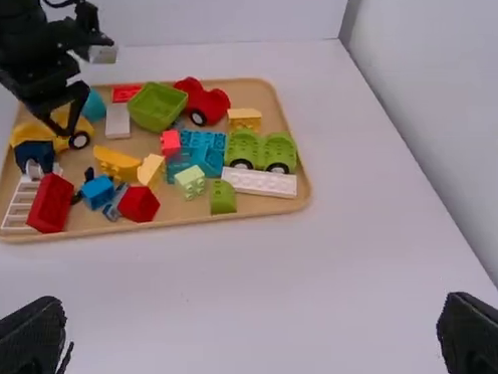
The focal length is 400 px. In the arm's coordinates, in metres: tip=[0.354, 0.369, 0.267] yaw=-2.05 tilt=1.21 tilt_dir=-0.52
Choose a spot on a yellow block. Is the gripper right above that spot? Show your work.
Yellow block: at (117, 165)
Where the gripper would land: below the picture
Gap right in the picture ≈ -0.139 m
Gap up in the picture ≈ 0.289 m
Picture right, in the arm's axes = (cos(yaw), sin(yaw)) = (cos(-2.05), sin(-2.05)) = (-0.461, -0.887)
Picture up, in the arm's axes = (-sin(yaw), cos(yaw)) = (0.887, -0.461)
Move = gap right · picture right + gap up · picture up = -0.139 · (-0.461, -0.887) + 0.289 · (0.887, -0.461) = (0.320, -0.010) m
New position = tip + move = (0.354, 0.369) + (0.320, -0.010) = (0.674, 0.359) m
Distance to move = √(0.320² + (-0.010)²) = 0.320 m
Lined up (within 0.02 m)? 0.320 ≥ 0.02, so no
